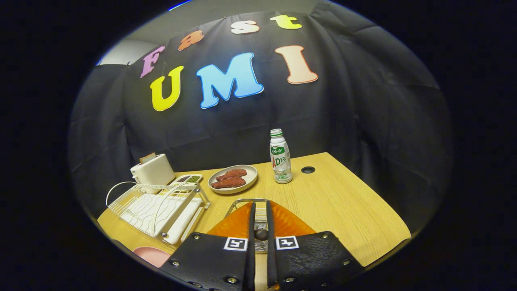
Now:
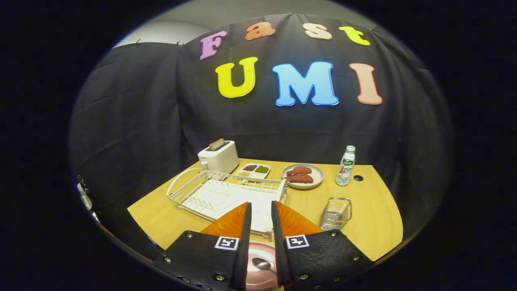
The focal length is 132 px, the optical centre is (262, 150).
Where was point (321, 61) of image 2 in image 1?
[242, 53]
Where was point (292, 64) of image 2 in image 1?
[214, 64]
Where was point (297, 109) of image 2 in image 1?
[222, 107]
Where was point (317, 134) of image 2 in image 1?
[248, 130]
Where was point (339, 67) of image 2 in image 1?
[262, 55]
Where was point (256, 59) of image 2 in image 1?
[182, 67]
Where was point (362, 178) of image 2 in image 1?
[313, 170]
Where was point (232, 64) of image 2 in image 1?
[163, 78]
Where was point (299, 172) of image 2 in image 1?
[231, 175]
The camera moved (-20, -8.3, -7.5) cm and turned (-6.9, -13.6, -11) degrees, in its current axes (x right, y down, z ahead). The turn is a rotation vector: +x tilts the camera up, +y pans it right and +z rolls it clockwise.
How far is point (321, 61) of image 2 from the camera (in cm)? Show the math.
Same point in image 1: (242, 53)
Lens distortion: too large to triangulate
Estimated depth ≈ 52.3 cm
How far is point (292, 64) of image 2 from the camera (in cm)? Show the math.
Same point in image 1: (214, 64)
Lens distortion: too large to triangulate
Estimated depth ≈ 59.1 cm
